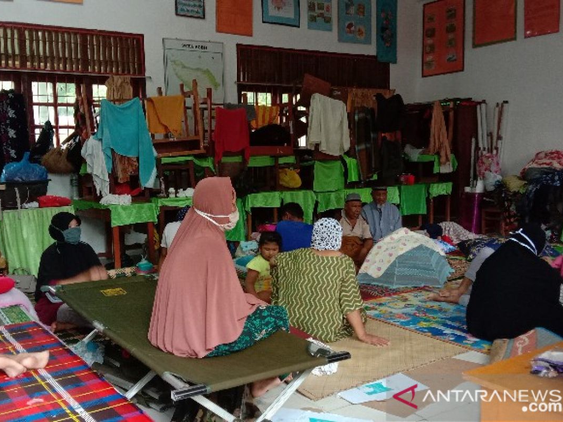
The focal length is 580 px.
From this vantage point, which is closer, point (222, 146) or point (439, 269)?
point (439, 269)

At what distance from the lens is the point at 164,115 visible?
23.1 feet

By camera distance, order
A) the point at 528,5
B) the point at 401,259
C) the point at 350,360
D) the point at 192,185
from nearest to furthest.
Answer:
the point at 350,360
the point at 401,259
the point at 192,185
the point at 528,5

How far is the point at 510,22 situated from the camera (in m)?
9.01

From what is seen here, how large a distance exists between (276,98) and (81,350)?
629 cm

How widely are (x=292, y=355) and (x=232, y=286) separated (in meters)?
0.45

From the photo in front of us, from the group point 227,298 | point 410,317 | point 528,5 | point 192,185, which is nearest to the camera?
point 227,298

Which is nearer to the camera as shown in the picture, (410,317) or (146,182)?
(410,317)

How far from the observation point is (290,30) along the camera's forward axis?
364 inches

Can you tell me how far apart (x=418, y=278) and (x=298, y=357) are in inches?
126

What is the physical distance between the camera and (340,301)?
12.6 ft

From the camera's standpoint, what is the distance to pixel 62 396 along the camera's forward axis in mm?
2475

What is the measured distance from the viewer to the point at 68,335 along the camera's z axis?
429 centimetres

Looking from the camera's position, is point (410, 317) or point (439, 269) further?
point (439, 269)

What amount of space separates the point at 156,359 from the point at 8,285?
215 centimetres

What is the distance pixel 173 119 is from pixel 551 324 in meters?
4.88

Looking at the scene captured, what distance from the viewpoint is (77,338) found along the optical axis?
4.20 meters

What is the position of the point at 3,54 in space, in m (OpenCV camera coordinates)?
(-3.34, -1.89, 6.96)

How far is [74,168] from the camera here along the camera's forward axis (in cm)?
719

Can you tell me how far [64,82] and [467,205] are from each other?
620 centimetres

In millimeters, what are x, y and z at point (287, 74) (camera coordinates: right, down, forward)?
(99, -2170, 9254)

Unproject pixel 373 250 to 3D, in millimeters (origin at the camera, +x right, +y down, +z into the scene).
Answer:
(936, 401, 5978)

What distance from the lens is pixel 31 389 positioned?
2.55 m
